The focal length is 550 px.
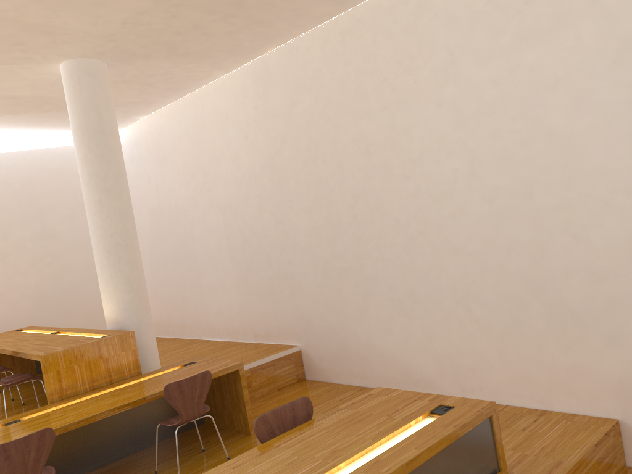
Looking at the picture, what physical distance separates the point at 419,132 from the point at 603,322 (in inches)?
76.7

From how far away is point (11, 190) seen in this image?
24.7 ft

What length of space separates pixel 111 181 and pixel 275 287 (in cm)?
206

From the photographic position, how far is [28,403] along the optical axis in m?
5.42

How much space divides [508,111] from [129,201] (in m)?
3.54

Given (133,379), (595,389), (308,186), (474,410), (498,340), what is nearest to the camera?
(474,410)

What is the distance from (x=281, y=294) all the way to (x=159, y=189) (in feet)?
9.29

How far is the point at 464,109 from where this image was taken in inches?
162

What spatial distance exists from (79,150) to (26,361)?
334 centimetres

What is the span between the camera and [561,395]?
3871 millimetres

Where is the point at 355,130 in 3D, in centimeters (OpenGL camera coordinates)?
(36, 96, -493)

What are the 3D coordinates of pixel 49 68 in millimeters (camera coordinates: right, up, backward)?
(-2577, 1623, -5283)

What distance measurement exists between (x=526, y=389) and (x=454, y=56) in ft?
8.35

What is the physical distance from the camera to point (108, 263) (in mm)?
5141

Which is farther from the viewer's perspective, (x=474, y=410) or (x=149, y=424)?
(x=149, y=424)

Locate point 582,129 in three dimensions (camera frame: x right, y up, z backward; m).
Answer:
(1.72, 0.69, -3.53)

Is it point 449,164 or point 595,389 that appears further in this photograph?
point 449,164

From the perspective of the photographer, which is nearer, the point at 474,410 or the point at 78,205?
the point at 474,410

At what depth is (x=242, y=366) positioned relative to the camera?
4507mm

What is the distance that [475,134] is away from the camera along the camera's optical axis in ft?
13.4

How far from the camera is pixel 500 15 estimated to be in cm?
382

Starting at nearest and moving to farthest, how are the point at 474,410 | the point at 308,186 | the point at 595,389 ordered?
the point at 474,410 → the point at 595,389 → the point at 308,186

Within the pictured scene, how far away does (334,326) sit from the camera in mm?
5490
